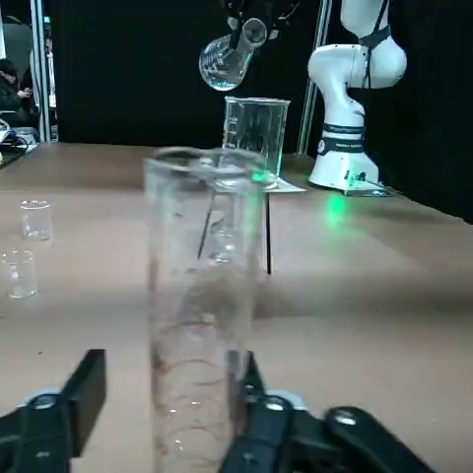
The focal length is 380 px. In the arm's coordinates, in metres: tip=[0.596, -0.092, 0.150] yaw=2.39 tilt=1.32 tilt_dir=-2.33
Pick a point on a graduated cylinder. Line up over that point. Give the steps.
Graduated cylinder: pixel (200, 255)
Spot straight below the gripper: (171, 365)
Error right in the image ~ 0.009 m
Error up in the image ~ -0.017 m (measured parallel to the ground, though from here the point appears above the landing spot)
Image right, in the arm's axes = (cos(yaw), sin(yaw)) = (cos(2.39), sin(2.39)) = (-0.731, 0.683)
Image up, in the arm's axes = (-sin(yaw), cos(yaw)) = (-0.683, -0.731)
Move = error right * image right + error up * image up = 0.009 * (-0.731, 0.683) + (-0.017) * (-0.683, -0.731) = (0.005, 0.019) m
New position = tip + move = (0.596, -0.092) + (0.005, 0.019) = (0.601, -0.073) m
Length of the move = sqrt(0.005**2 + 0.019**2) = 0.01965 m
Lined up before moving (within 0.02 m)? 0.01965 < 0.02, so yes
